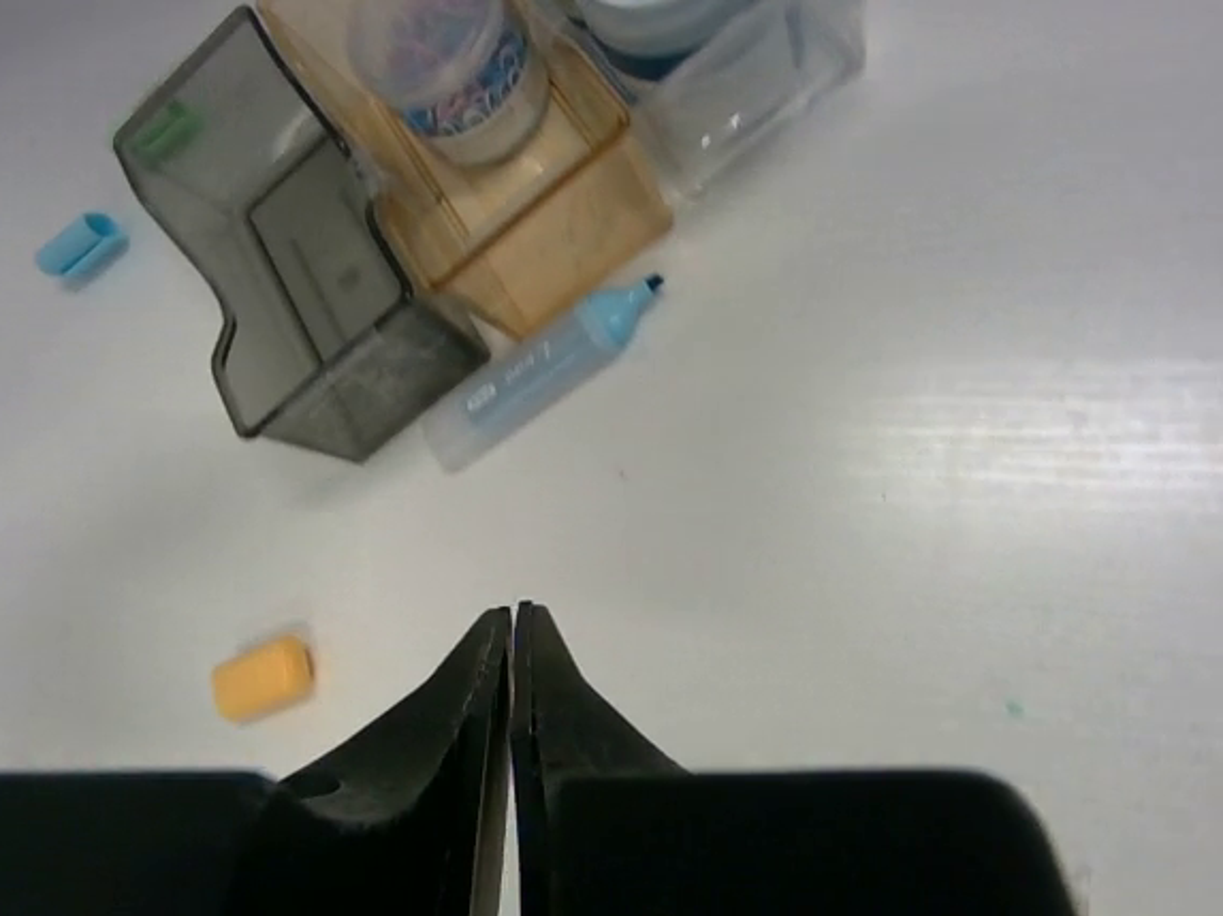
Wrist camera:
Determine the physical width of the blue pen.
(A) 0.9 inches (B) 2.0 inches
A
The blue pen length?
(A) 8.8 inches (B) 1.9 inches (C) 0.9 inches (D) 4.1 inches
D
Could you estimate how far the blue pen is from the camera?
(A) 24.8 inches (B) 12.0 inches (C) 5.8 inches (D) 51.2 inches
B
